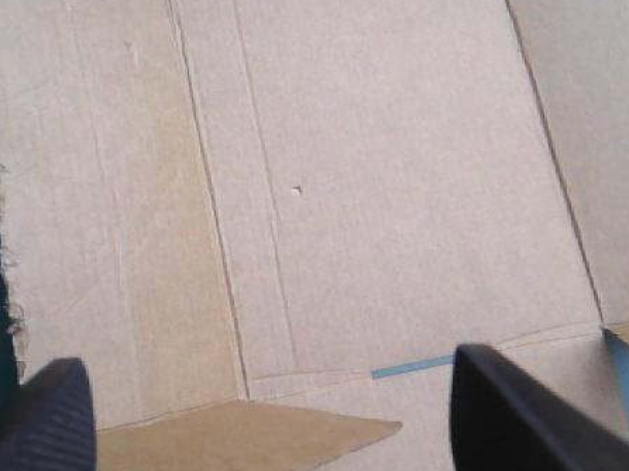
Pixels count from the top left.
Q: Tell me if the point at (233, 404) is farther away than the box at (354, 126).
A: No.
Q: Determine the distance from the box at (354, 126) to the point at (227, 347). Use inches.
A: 5.0 inches.
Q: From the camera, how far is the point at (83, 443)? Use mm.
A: 112 millimeters.
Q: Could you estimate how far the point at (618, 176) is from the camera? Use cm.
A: 37.8 centimeters.
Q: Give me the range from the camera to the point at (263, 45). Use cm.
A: 35.1 centimeters.
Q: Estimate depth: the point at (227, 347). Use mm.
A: 309 millimeters.
